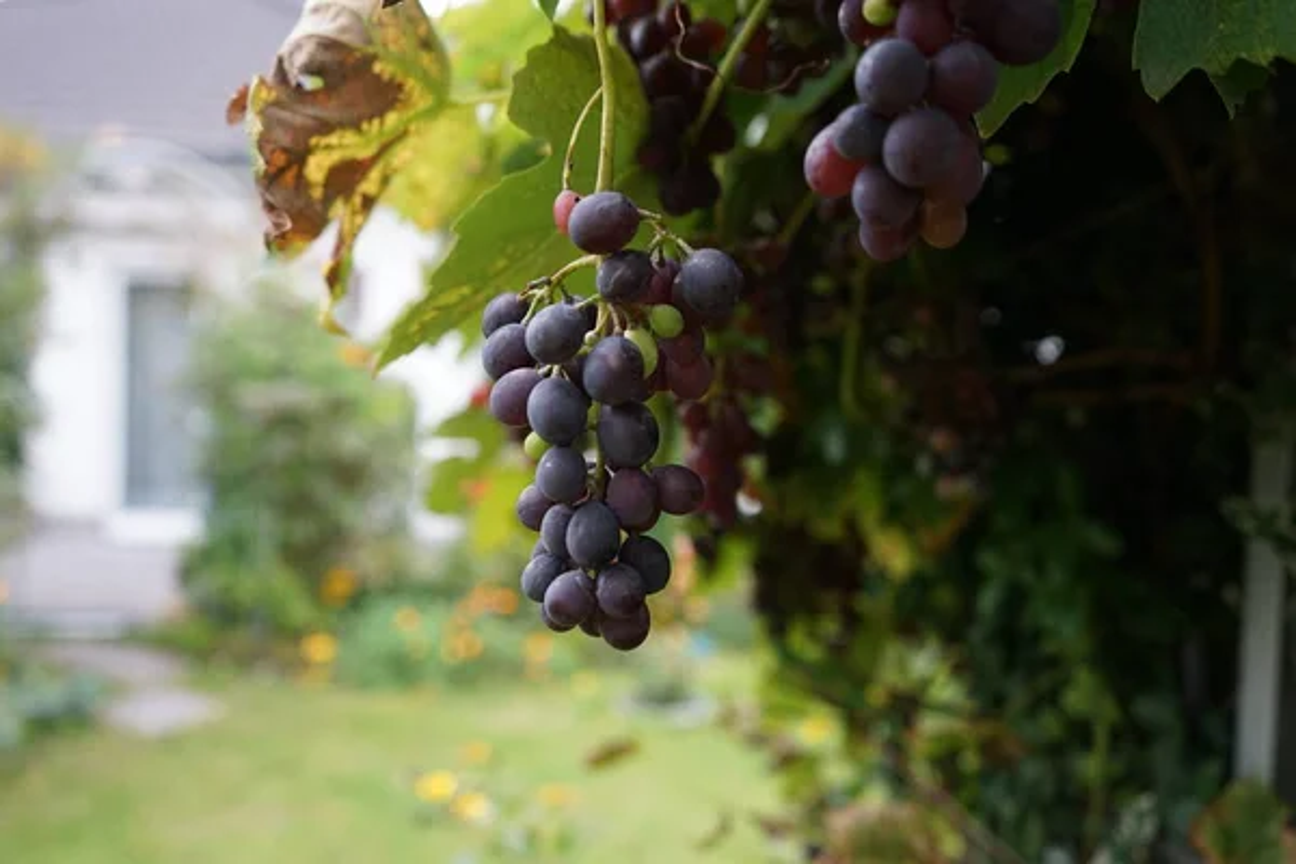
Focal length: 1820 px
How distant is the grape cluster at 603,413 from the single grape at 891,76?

about 114 millimetres

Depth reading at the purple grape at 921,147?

about 408 millimetres

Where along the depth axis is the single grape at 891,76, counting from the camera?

about 409 millimetres

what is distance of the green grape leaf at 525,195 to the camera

about 559 millimetres

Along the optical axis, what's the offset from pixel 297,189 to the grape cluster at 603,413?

about -144 millimetres

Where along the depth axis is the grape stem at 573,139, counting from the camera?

about 502 millimetres

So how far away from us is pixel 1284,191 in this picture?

about 833 millimetres

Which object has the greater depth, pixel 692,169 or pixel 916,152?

pixel 692,169

